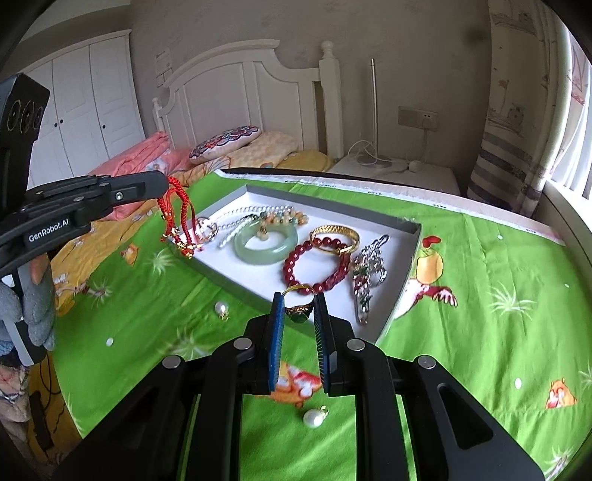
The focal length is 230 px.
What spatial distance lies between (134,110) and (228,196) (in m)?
2.243

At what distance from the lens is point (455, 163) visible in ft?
2.661

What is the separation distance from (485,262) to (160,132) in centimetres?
151.6

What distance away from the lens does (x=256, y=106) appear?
1.089 meters

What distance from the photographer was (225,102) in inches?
45.31

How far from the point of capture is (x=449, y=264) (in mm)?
227

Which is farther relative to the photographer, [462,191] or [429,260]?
[462,191]

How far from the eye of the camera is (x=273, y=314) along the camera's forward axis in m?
0.100

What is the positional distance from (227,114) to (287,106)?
1.406ft

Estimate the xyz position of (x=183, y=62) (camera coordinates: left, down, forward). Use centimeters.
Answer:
(81.0, -127.6, 112.2)

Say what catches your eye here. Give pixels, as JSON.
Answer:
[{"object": "gold green-stone ring", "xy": [299, 309]}]

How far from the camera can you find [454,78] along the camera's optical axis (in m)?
0.594

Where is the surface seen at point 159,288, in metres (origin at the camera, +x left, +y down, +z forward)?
(0.173, 0.060, 0.250)

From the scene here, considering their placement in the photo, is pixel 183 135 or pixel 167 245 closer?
pixel 167 245

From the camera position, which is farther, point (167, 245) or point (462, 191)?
point (462, 191)

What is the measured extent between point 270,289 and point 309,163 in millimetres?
822

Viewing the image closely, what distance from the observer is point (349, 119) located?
94.9 cm

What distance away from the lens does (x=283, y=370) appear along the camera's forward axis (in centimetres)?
16.4
